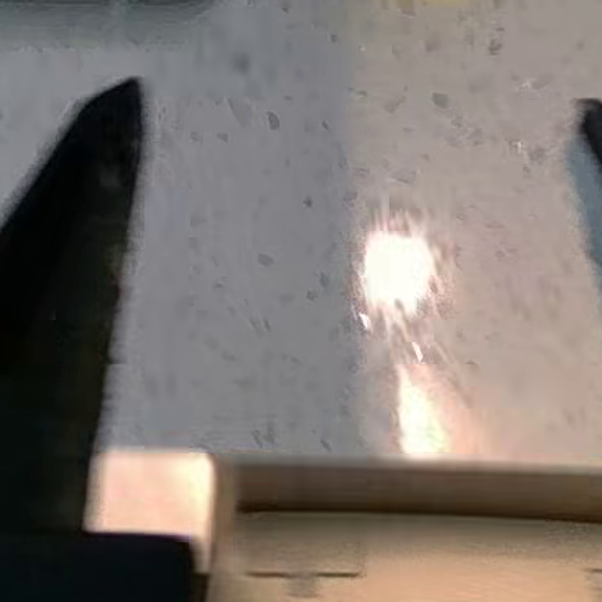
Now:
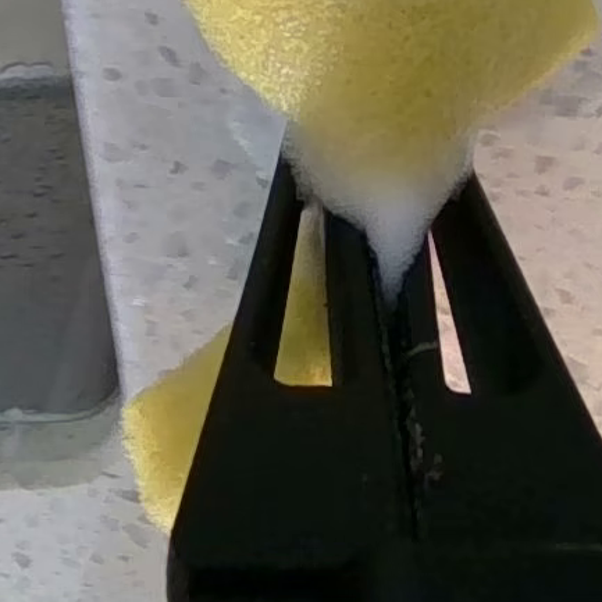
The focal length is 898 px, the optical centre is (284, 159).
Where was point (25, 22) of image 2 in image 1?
out of view
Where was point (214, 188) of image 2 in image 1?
out of view
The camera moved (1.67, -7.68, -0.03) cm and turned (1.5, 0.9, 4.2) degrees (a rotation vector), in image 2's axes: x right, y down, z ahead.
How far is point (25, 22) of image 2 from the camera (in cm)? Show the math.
Match in image 1: out of view, so can't triangulate
Depth ≈ 33.3 cm
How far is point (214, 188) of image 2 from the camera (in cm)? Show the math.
Match in image 1: out of view, so can't triangulate
Depth ≈ 14.6 cm
